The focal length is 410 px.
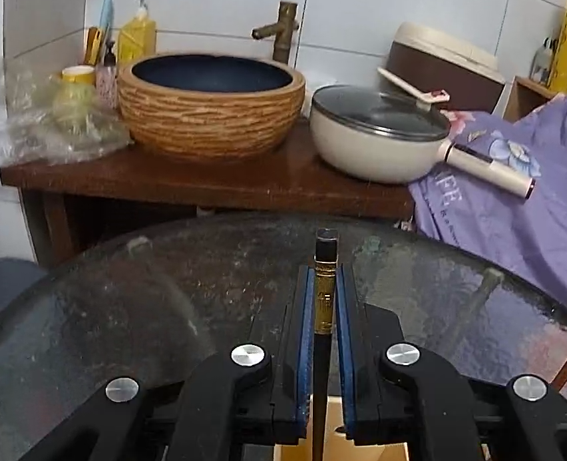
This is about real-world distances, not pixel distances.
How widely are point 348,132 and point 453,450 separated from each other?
67.5cm

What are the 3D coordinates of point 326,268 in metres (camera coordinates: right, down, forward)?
(0.013, 0.012, 0.121)

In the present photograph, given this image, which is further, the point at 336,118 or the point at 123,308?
the point at 336,118

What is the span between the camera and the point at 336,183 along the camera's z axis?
0.75 m

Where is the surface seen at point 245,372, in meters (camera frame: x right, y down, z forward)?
(-0.008, 0.029, 0.081)

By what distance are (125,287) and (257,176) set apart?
0.34 metres

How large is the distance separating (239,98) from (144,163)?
0.727 feet

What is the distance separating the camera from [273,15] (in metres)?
0.94

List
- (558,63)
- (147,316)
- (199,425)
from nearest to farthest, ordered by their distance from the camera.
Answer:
(199,425)
(147,316)
(558,63)

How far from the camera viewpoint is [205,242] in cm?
56.5

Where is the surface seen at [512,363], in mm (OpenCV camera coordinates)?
(266, 170, 417)

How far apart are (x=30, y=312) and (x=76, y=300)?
0.06 meters

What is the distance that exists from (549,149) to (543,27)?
0.49m

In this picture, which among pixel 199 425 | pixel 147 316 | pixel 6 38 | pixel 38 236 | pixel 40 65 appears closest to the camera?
pixel 199 425

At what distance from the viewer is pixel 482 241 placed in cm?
71.1

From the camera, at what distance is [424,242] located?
623mm

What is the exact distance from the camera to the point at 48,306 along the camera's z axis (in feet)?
1.36

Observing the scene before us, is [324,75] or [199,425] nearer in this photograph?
[199,425]

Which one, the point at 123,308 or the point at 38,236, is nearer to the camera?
the point at 123,308

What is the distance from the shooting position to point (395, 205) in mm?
726

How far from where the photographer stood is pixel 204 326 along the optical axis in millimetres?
439

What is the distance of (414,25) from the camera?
837mm

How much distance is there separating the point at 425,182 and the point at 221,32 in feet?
2.09
